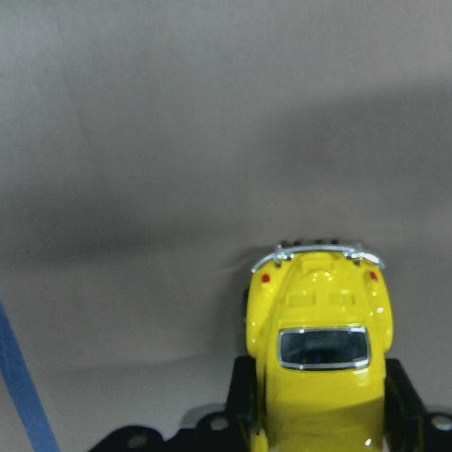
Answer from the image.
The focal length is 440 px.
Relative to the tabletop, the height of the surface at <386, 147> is 0.0 inches.
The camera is 5.5 inches above the tabletop.
